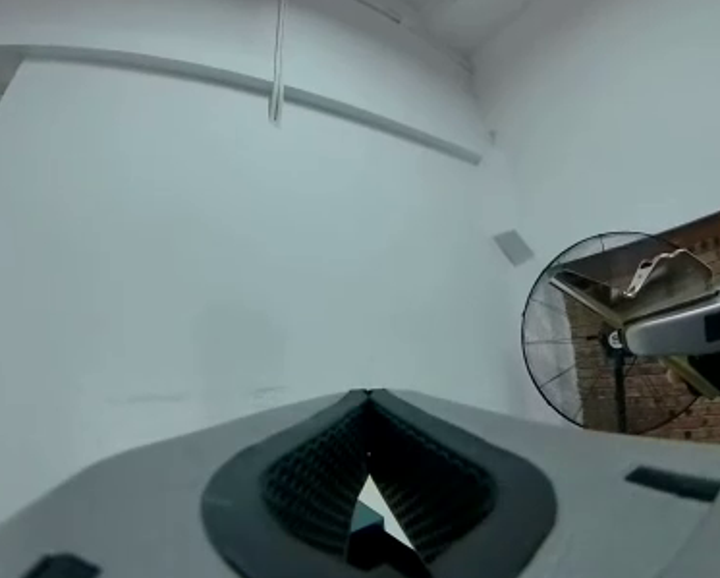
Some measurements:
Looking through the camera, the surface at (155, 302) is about 707 mm away.
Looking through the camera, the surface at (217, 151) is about 840 mm away.
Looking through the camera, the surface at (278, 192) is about 935 mm away.
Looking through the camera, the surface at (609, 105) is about 1018 mm away.
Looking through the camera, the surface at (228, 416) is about 763 mm away.
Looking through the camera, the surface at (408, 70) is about 1340 mm away.
